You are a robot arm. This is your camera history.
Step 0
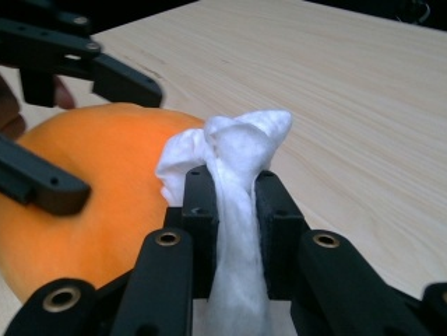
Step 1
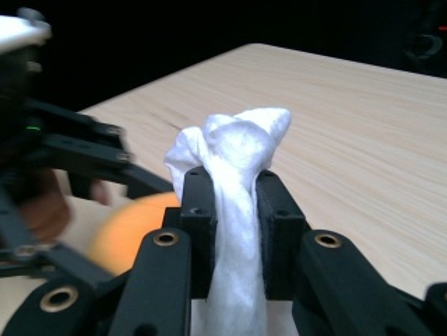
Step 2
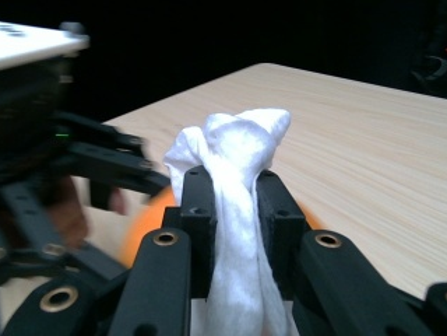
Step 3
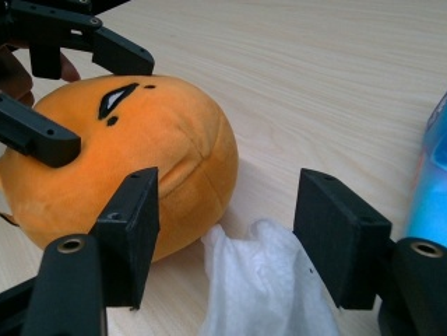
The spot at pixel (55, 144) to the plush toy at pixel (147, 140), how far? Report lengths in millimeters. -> 39
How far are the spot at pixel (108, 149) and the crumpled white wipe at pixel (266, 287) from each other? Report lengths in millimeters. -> 96
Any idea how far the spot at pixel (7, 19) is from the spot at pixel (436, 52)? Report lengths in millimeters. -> 373
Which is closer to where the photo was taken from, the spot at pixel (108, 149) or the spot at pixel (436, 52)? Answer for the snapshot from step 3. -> spot at pixel (108, 149)
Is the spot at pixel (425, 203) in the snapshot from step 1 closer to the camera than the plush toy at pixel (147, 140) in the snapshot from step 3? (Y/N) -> N.
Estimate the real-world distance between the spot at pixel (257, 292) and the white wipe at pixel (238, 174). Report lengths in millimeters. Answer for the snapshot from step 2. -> 35
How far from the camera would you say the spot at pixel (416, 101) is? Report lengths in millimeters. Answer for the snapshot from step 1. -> 416
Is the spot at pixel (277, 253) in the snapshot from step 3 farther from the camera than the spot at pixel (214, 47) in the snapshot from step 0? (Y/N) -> N.
